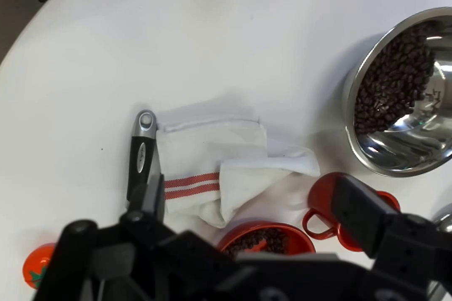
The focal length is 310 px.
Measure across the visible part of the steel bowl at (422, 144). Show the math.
Actual size ≈ 17.7 cm
Edge pixels: (399, 22), (399, 177)
Apparent size = 177 − 22 = 155 px
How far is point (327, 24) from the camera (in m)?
0.395
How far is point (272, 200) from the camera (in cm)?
45.3
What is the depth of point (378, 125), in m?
0.411
